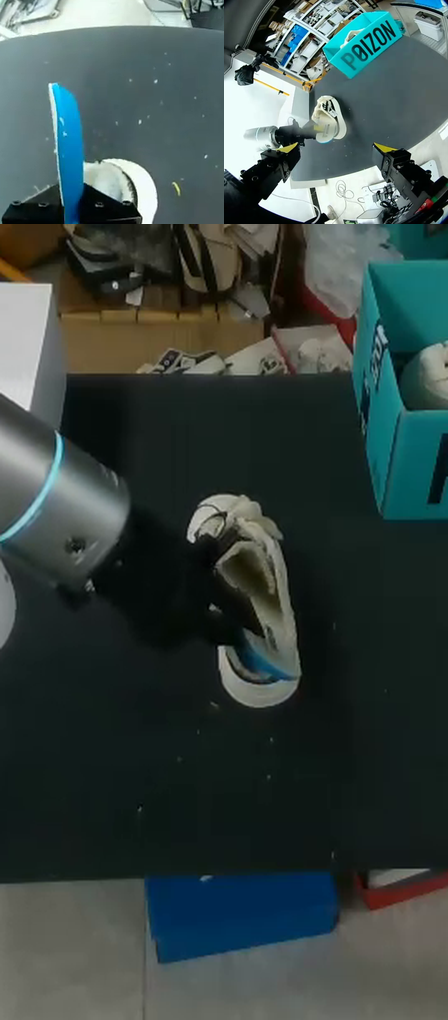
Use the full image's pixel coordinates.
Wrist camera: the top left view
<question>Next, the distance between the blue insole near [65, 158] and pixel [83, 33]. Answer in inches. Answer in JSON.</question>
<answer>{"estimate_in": 8.6}</answer>
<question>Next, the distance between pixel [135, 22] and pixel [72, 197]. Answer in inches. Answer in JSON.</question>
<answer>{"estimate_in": 45.9}</answer>
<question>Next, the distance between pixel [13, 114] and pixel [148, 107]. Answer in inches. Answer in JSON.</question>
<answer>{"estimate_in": 9.4}</answer>
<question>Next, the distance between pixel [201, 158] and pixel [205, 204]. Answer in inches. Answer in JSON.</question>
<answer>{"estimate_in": 1.6}</answer>
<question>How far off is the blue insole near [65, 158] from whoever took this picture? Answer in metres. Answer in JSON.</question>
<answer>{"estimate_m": 0.089}</answer>
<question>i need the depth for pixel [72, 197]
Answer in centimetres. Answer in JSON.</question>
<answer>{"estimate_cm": 8.8}</answer>
